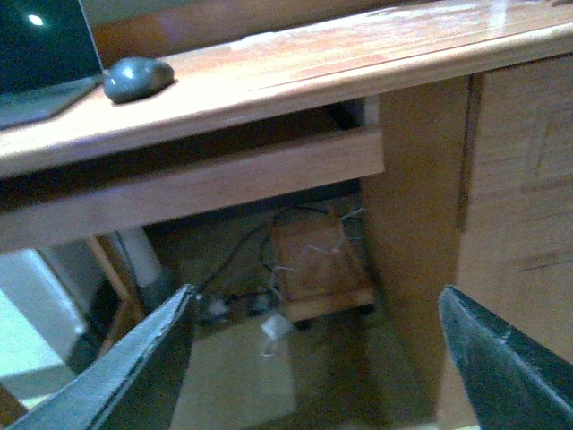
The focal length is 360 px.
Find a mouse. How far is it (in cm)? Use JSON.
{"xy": [138, 77], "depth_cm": 37.0}
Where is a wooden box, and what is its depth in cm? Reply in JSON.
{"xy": [319, 261], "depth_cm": 118.1}
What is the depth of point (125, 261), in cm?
110.3
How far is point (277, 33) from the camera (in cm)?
68.3
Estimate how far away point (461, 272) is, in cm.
47.9
